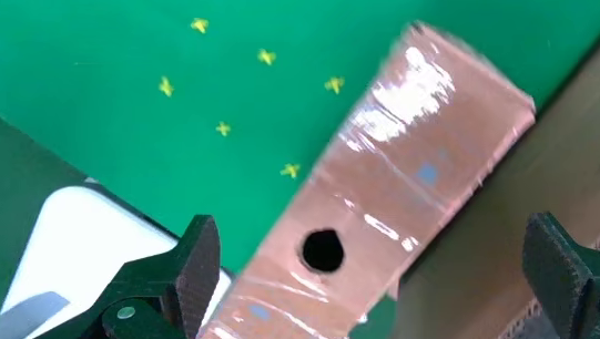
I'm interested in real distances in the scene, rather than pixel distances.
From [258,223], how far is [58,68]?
0.753 feet

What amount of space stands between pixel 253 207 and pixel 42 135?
0.219m

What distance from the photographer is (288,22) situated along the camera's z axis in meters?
0.396

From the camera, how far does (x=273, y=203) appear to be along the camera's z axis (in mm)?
452

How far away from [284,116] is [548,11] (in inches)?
8.65

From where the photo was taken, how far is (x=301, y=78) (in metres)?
0.408

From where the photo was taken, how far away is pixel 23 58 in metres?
0.469

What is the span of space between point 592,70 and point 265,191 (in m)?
0.282

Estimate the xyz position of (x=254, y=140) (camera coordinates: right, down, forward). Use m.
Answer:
(-0.039, -0.026, 0.437)

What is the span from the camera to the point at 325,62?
15.66 inches

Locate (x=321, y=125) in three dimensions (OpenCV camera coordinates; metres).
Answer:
(0.019, -0.037, 0.415)

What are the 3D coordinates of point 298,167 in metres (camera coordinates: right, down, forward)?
(0.000, -0.001, 0.432)

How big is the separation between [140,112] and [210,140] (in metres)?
0.070

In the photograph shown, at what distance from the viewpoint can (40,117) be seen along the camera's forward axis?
48.7 cm

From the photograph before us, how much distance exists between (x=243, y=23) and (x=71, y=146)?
0.217m

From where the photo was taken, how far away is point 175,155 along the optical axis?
46.3 cm

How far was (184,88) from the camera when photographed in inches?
17.24

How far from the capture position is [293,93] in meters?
0.414
